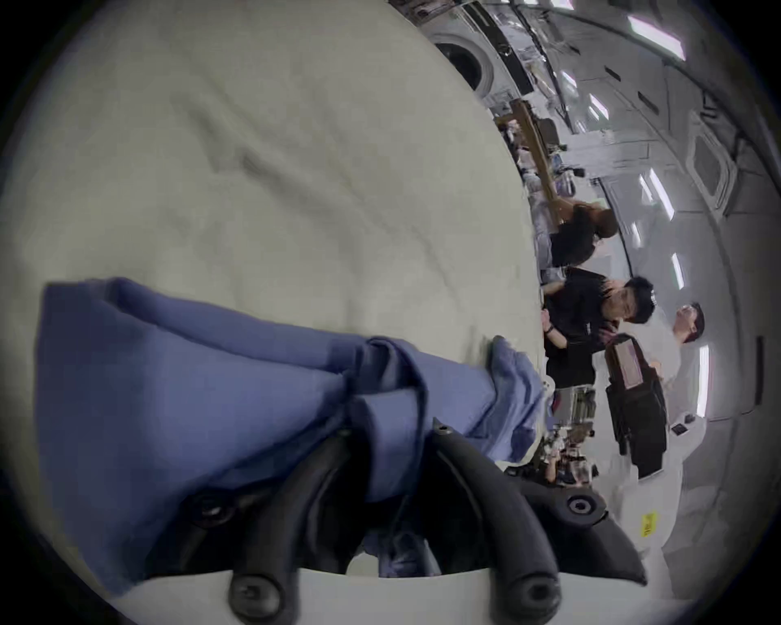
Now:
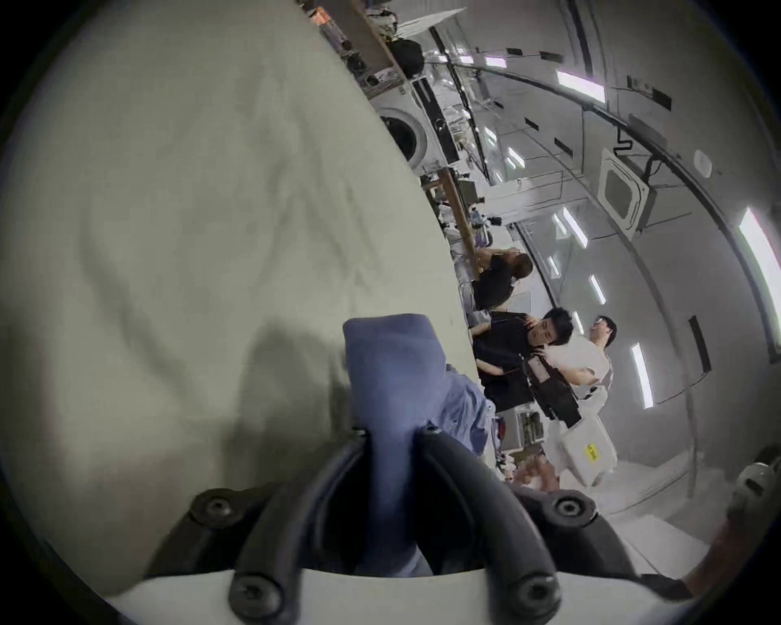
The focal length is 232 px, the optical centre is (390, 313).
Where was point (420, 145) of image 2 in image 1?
[486, 74]
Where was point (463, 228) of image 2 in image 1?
[543, 171]
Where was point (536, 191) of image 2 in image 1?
[621, 147]
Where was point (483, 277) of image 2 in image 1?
[563, 230]
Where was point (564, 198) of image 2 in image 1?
[651, 159]
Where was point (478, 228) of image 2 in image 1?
[560, 174]
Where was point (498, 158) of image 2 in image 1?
[579, 106]
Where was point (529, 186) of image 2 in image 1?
[613, 140]
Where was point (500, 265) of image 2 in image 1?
[583, 219]
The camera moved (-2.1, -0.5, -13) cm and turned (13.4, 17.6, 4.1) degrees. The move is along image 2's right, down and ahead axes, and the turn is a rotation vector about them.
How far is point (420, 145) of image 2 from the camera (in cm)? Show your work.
Same point in image 1: (486, 74)
Lens distortion: too large to triangulate
Estimated depth ≈ 110.3 cm
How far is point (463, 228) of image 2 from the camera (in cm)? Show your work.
Same point in image 1: (543, 171)
Lens distortion: too large to triangulate
Estimated depth ≈ 161.9 cm
